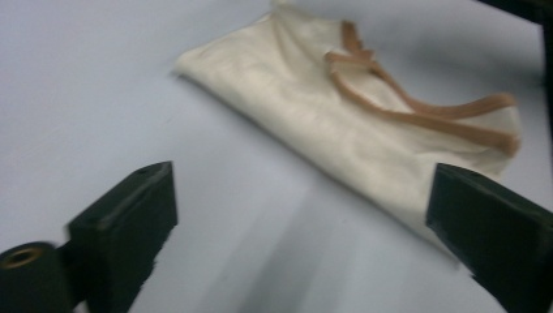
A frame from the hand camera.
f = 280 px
How far does the point at x=523, y=71 lie from the point of view of this shot?
A) 101.9 centimetres
B) 30.6 centimetres
C) 55.9 centimetres
B
For this image, determine the depth of the bag at x=339, y=118.
A) 31.1 centimetres
B) 17.1 centimetres
B
How far away does the point at x=292, y=14 sit from the point where this was shot?
A) 17.2 centimetres
B) 25.0 centimetres
B
The point at x=274, y=63 vs the point at x=376, y=198: is the first one nearer the camera?
A) Yes
B) No
B
Is the point at x=90, y=154 in excess of 20 centimetres from the lens?
A) No
B) Yes
A
I'm trying to tell which is farther from the camera, the point at x=491, y=41 or the point at x=50, y=153.
A) the point at x=491, y=41
B) the point at x=50, y=153
A
